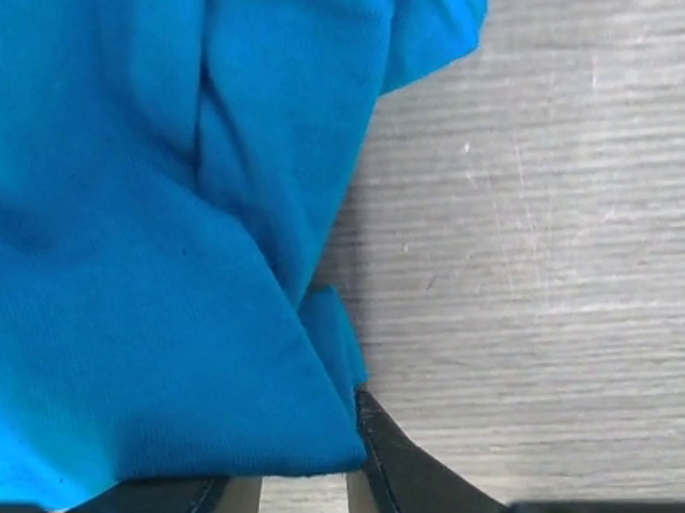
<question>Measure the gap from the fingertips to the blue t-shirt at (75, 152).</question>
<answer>about 7.3 centimeters</answer>
